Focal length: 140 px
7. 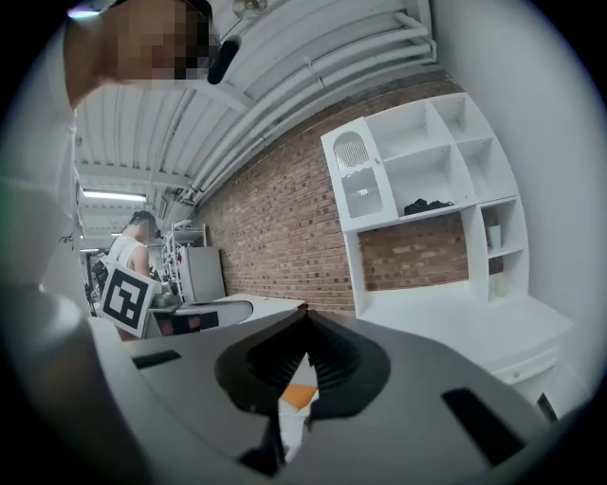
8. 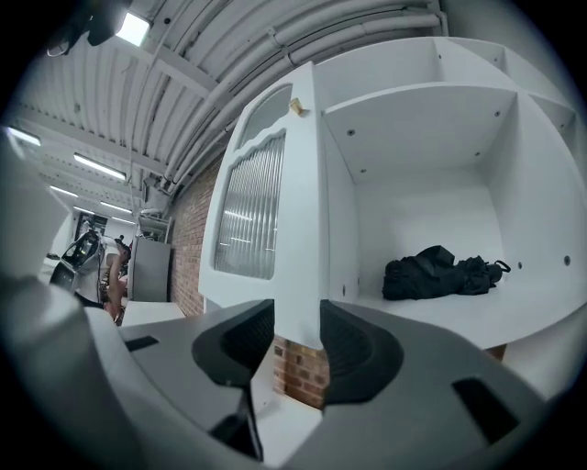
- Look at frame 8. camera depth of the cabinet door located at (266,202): 20.0 cm
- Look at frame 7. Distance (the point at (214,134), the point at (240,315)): 238.3 cm
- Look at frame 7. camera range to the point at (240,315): 16.6 cm
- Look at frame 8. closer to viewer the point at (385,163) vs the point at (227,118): the point at (385,163)
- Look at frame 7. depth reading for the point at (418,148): 70.9 cm
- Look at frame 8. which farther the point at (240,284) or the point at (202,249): the point at (202,249)
